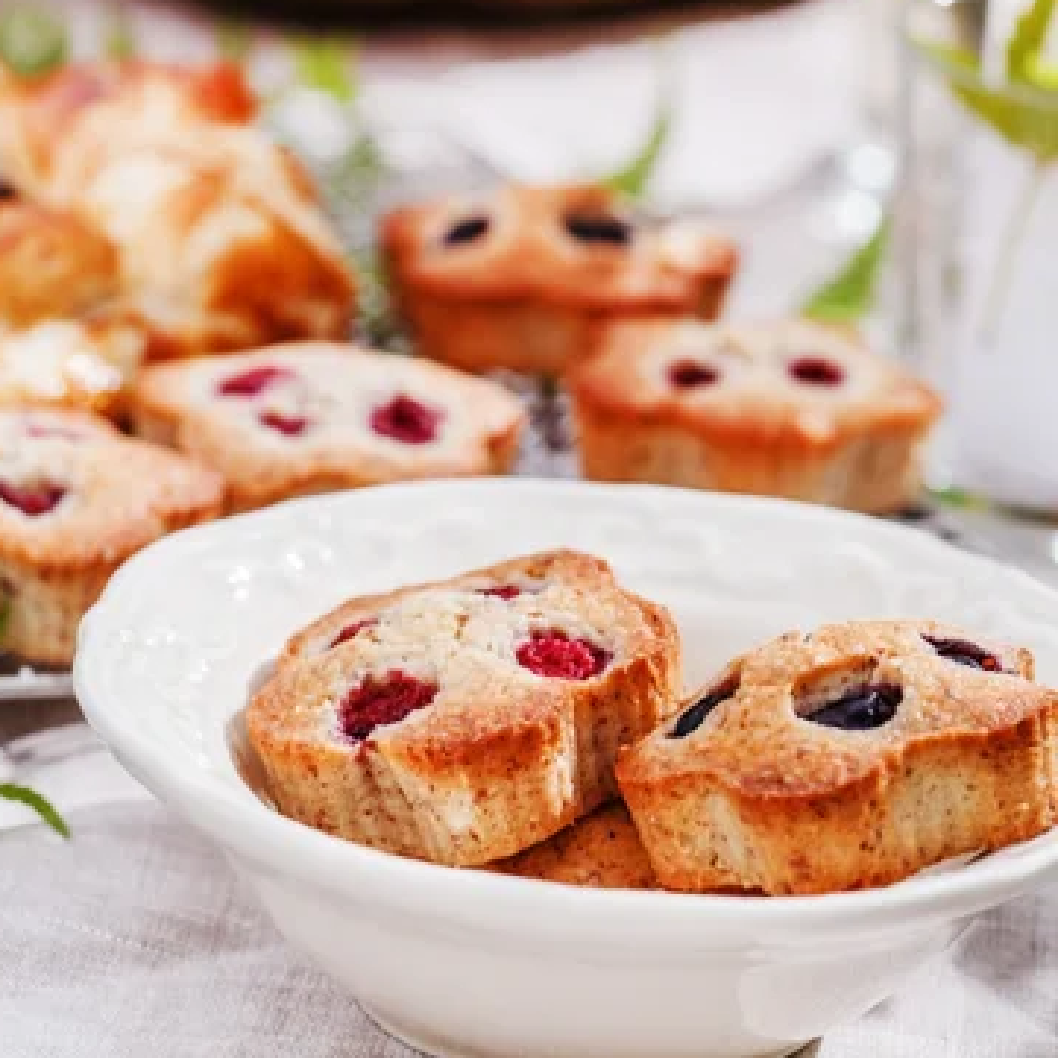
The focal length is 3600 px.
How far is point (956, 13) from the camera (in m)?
0.835
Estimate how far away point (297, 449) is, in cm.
76.4
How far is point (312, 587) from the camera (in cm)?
67.5
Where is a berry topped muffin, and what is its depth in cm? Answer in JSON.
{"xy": [464, 707], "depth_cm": 61.4}
